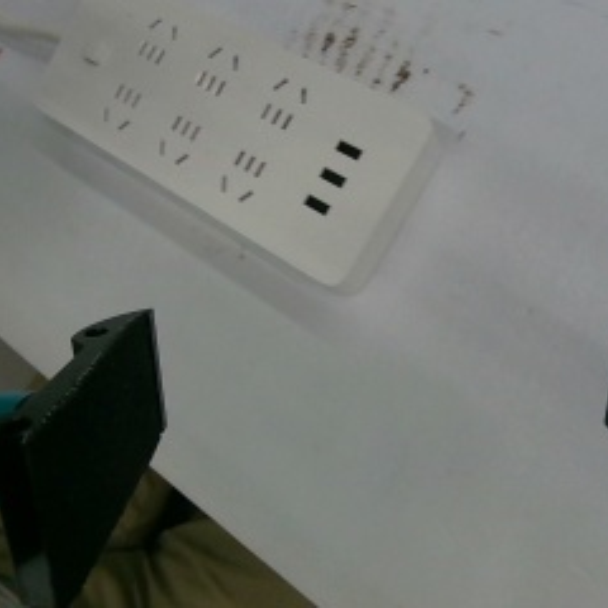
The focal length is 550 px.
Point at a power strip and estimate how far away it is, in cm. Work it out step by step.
Location: (297, 155)
Opposite edges: (195, 206), (275, 47)
Apparent size = sqrt((275 - 195)^2 + (206 - 47)^2) = 178 px
True size ≈ 8.5 cm
Distance from the camera = focal length * true size / apparent size = 550 * 8.5 / 178 = 26.3 cm
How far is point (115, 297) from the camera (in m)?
0.31
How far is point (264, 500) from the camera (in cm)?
27.1
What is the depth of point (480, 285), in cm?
24.9
